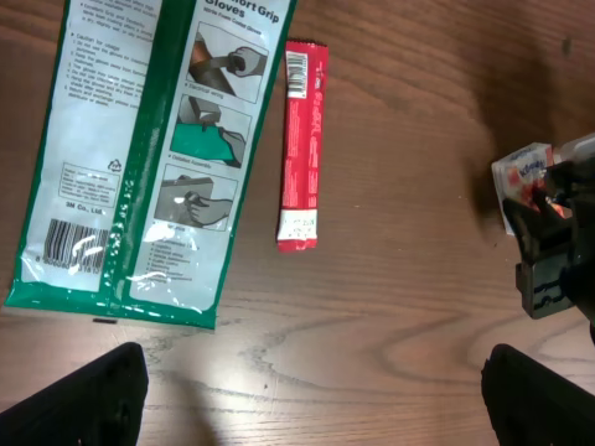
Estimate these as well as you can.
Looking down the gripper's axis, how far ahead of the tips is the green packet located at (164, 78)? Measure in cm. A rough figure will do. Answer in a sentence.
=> Depth-wise, along the approach, the green packet located at (164, 78) lies in front of the fingers by 20 cm.
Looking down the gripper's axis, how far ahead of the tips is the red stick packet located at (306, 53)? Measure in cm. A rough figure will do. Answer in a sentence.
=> Depth-wise, along the approach, the red stick packet located at (306, 53) lies in front of the fingers by 25 cm.
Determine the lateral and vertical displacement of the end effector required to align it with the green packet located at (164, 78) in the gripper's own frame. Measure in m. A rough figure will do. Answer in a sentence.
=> The in-plane displacement from the gripper axis to the green packet located at (164, 78) amounts to 0.10 m left and 0.04 m up.
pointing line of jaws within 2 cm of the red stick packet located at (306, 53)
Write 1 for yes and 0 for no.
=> 0
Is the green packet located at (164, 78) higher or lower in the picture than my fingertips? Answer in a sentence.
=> In the picture, the green packet located at (164, 78) appears higher than the fingertips.
